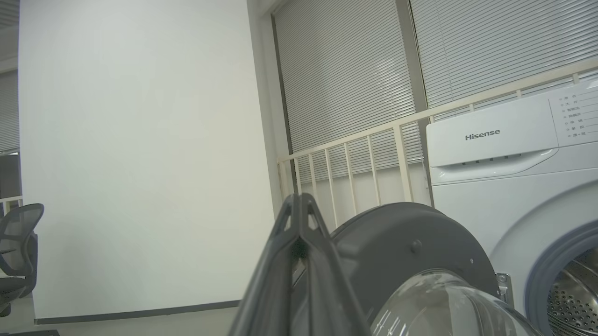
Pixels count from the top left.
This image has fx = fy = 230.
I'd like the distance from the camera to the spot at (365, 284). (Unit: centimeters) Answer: Approximately 23 cm.
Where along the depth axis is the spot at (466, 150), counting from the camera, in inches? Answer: Approximately 17 in.
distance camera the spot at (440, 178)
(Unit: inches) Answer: Approximately 18 in.
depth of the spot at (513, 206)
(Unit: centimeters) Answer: Approximately 38 cm.
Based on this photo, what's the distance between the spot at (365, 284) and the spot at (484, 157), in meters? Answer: Approximately 0.35 m.
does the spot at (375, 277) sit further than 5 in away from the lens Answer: Yes.
